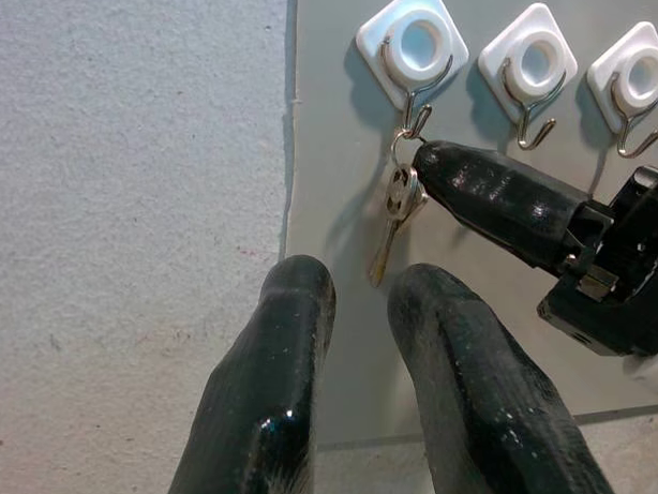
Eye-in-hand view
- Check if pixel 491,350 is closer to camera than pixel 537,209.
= yes
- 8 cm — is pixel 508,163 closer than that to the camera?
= no
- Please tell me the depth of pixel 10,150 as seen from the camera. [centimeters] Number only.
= 16.0
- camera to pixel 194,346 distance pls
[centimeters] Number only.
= 19.8
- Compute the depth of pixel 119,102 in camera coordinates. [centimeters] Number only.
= 16.6
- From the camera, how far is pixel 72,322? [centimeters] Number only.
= 18.2
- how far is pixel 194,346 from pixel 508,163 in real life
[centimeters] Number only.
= 15.3
